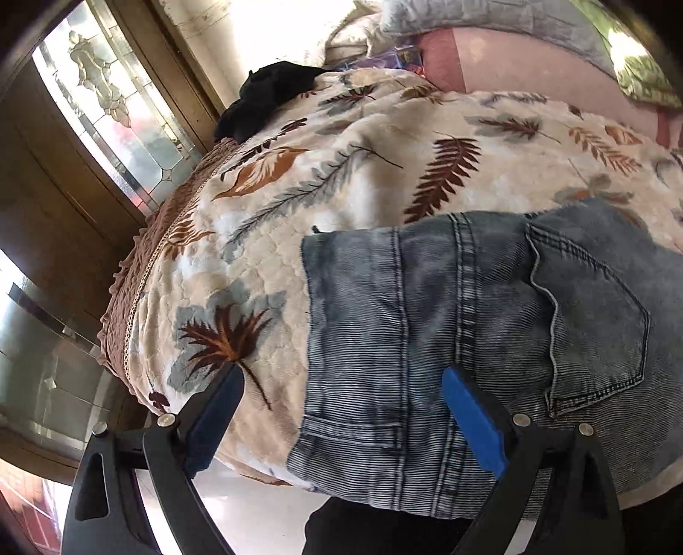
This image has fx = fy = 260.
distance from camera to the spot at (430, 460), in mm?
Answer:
Approximately 101 mm.
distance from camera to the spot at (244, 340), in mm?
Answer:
Approximately 200 mm.
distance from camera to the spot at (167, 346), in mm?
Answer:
Approximately 233 mm.
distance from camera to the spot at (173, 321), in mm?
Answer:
Approximately 245 mm.
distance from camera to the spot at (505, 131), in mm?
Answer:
Approximately 276 mm.
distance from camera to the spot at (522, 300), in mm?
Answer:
Approximately 114 mm.
